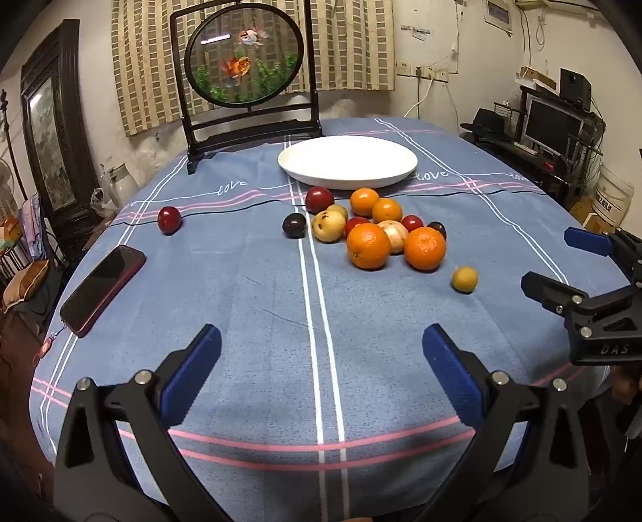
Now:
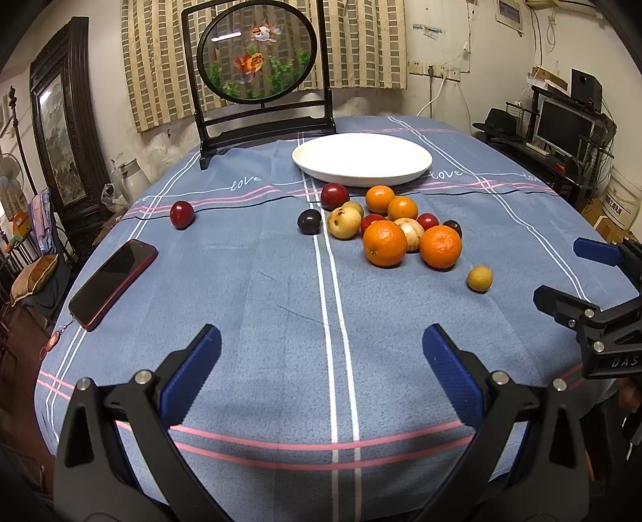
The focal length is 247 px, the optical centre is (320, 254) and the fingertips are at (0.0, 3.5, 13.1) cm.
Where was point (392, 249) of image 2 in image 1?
[375, 251]
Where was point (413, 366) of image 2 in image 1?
[397, 367]
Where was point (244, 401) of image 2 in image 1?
[231, 404]
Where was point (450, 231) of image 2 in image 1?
[434, 233]
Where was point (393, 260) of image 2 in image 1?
[377, 262]
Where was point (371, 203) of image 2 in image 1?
[355, 206]
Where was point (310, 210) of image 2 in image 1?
[295, 214]
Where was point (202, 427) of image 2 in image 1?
[191, 429]
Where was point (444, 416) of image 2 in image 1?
[429, 416]
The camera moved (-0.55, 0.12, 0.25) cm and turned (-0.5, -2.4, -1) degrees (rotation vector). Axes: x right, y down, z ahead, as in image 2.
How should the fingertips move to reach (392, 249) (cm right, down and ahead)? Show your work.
In image 1: (375, 251)
Lens distortion: small
Without the rotation = (375, 251) rotated by (0.5, 2.4, 1) degrees = (386, 250)
Shift in x = 386 − 392 = -6 px, too small to triangulate
Depth by eye ≈ 22.3 cm
Right of the camera = (x − centre x) × depth / focal length = (392 − 320) × 22.3 / 247 = 6.5 cm
Down from the camera = (y − centre y) × depth / focal length = (249 − 254) × 22.3 / 247 = -0.5 cm
Offset = (right, down, depth) − fingertips = (6.5, -0.5, 22.3) − (0.0, 3.5, 13.1) = (6.5, -4.0, 9.2) cm
Between the fingers? no
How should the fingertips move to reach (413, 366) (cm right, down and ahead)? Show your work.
In image 1: (397, 367)
Lens distortion: too large to triangulate
Depth by eye ≈ 15.8 cm
Right of the camera ≈ 6.7 cm
Down from the camera ≈ 8.1 cm
Offset = (right, down, depth) − fingertips = (6.7, 8.1, 15.8) − (0.0, 3.5, 13.1) = (6.7, 4.6, 2.7) cm
Between the fingers? no
